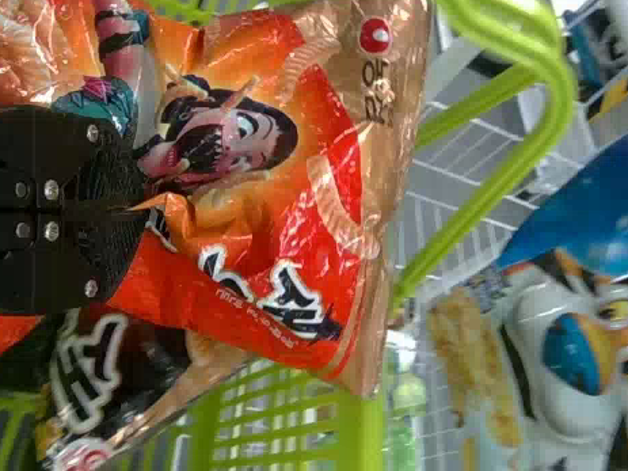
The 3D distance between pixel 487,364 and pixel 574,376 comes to 0.068 m.
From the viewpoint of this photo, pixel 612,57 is 2.150 m away.
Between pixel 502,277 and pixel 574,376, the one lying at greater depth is pixel 502,277.
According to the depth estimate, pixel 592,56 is 2.216 m from the camera.
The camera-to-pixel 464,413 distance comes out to 0.432 m.
